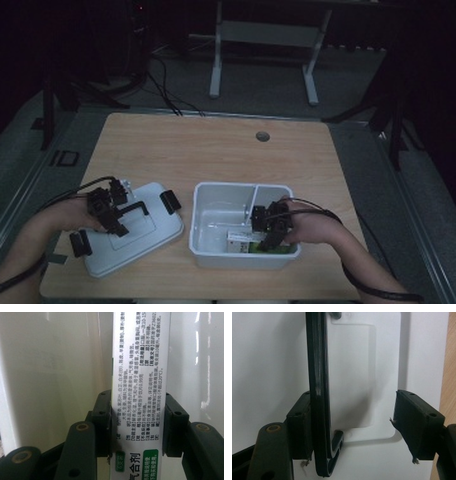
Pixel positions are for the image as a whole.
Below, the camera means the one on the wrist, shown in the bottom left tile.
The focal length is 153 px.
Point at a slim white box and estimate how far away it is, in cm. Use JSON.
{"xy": [139, 375], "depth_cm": 8.1}
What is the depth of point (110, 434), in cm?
8.2
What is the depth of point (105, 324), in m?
0.169
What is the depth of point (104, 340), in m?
0.172
